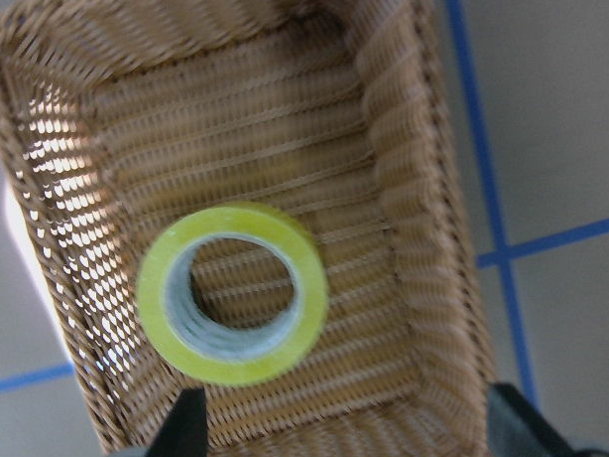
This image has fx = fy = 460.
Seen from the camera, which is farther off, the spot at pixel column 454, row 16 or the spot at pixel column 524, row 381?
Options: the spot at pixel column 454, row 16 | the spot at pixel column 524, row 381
the spot at pixel column 524, row 381

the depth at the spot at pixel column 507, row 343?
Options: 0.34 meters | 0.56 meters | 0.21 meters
0.34 meters

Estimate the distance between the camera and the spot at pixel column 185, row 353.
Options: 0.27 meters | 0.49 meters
0.27 meters

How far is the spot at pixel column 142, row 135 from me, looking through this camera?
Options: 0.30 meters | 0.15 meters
0.30 meters

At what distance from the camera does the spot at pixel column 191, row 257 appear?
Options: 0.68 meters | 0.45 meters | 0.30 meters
0.30 meters

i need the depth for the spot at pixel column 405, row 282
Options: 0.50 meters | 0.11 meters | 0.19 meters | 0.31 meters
0.31 meters

